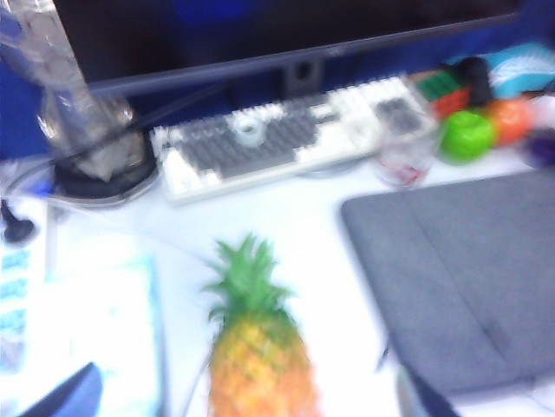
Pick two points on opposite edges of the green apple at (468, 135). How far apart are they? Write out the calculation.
True size ≈ 7.5 cm
Edges: (465, 161), (472, 111)
Size in pixels = √((472 - 465)² + (161 - 111)²) = 50 px
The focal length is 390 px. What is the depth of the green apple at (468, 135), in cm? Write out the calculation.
Distance from the camera = focal length · true size / size in pixels = 390 · 7.5 / 50 = 58.5 cm
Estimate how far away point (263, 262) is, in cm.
42.1
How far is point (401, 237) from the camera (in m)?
0.493
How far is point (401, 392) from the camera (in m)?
0.092
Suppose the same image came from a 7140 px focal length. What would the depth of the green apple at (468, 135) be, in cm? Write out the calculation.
Distance from the camera = focal length · true size / size in pixels = 7140 · 7.5 / 50 = 1071.0 cm
